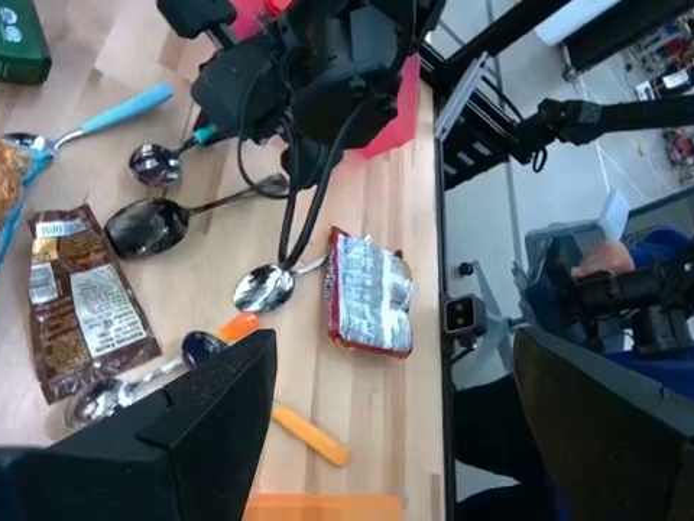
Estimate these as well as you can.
Sideways direction to move the gripper away from the brown sachet at (84, 295)?
right

Where is the ramen packet at (369, 290) relative to the brown sachet at (84, 295) in the image, left or right?
right

In this wrist-camera image, is the ramen packet at (369, 290) closer to the camera than the brown sachet at (84, 295) or farther from it?
farther

